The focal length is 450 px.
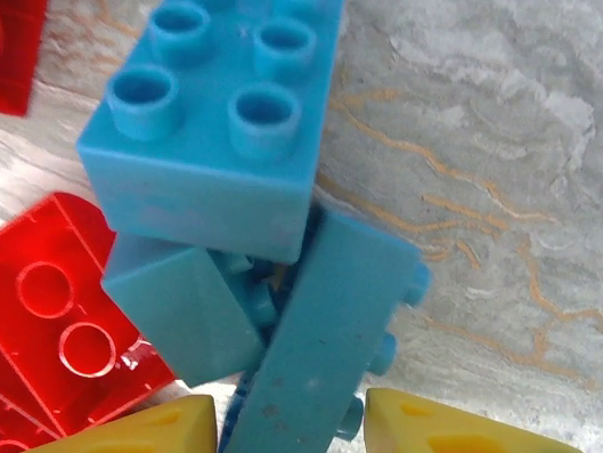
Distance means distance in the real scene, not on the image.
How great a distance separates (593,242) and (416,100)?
5.7 cm

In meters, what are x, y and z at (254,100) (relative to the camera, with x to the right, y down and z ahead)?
(-0.006, -0.017, 0.061)

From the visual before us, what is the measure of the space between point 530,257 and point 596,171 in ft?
0.084

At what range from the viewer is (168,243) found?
0.238 ft

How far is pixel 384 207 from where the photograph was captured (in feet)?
0.371

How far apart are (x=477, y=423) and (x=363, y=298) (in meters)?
0.028

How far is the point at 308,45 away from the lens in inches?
2.68

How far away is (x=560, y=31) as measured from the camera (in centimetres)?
10.8

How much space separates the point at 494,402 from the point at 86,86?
5.28 inches

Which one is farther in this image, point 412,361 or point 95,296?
point 412,361

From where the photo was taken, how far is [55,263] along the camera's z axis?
9.4 centimetres

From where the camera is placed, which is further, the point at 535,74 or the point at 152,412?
the point at 535,74

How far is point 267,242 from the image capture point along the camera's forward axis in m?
0.067

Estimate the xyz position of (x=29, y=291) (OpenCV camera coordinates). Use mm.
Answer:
(-60, 14, 95)

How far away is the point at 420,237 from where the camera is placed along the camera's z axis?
0.114m

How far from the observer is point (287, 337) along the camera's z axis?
82 mm

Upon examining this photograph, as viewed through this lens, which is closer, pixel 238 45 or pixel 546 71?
pixel 238 45
